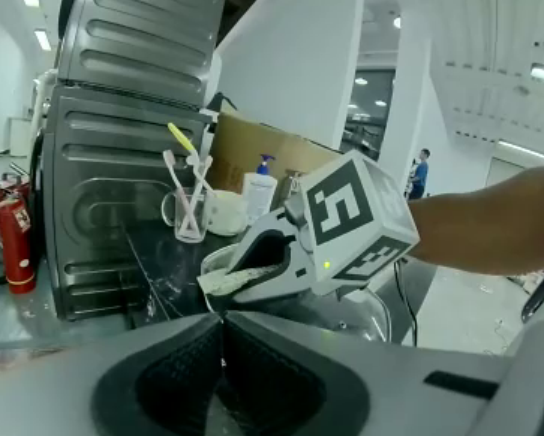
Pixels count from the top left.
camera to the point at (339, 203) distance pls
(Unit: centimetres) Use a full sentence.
From the lens, the point at (339, 203) is about 17cm away.
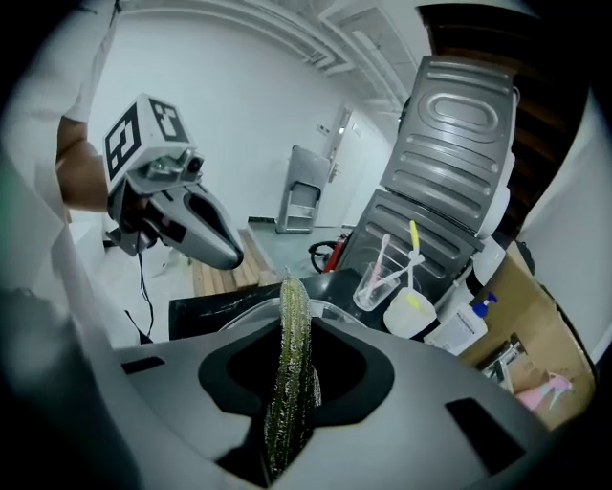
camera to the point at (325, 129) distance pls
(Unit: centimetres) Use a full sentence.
From the lens, the point at (325, 129) is about 171cm away.
